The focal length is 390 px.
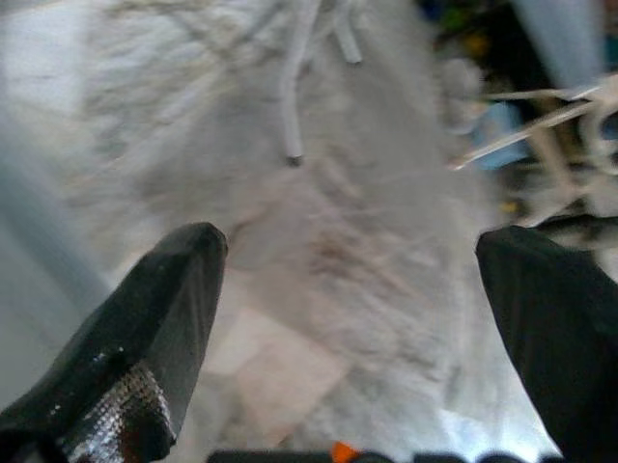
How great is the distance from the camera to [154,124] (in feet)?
2.821

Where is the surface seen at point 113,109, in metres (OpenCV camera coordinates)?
(-0.415, -0.249, 0.823)

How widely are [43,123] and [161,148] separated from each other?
0.719 feet

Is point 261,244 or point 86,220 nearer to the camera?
point 86,220

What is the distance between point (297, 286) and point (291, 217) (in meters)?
0.182

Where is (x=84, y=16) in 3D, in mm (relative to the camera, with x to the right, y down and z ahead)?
(-477, -445, 824)

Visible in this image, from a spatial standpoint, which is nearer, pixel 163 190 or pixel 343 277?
pixel 163 190

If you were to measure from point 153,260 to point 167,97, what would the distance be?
91.6 cm

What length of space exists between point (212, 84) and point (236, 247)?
407mm

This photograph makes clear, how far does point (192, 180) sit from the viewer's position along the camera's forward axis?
0.885 metres

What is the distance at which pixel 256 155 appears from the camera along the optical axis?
3.279 ft

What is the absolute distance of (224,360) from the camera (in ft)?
2.791

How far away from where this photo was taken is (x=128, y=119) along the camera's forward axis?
835 mm

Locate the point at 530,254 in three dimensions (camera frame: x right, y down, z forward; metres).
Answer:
(0.044, 0.005, 0.078)

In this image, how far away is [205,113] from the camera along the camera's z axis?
3.056ft

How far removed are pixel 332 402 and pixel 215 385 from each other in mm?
346

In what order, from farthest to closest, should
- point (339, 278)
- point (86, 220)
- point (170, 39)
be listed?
point (339, 278)
point (170, 39)
point (86, 220)

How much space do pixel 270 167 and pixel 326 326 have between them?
0.449 m

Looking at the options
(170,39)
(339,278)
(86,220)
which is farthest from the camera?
(339,278)

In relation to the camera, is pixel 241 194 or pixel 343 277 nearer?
pixel 241 194

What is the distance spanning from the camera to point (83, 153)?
782mm

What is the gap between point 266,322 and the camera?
0.927 m

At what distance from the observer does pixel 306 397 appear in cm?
96.9
